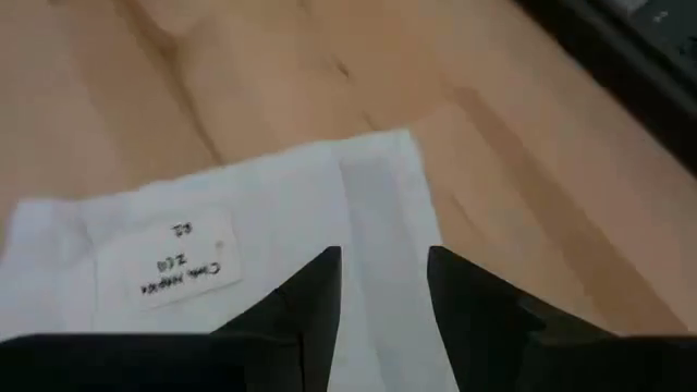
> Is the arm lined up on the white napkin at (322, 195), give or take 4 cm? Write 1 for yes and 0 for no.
1
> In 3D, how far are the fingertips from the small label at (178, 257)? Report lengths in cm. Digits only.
10.5
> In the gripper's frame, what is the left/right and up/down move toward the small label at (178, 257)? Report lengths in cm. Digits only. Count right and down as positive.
-9.0, 2.7
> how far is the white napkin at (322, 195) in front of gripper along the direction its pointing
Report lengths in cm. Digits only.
6.0
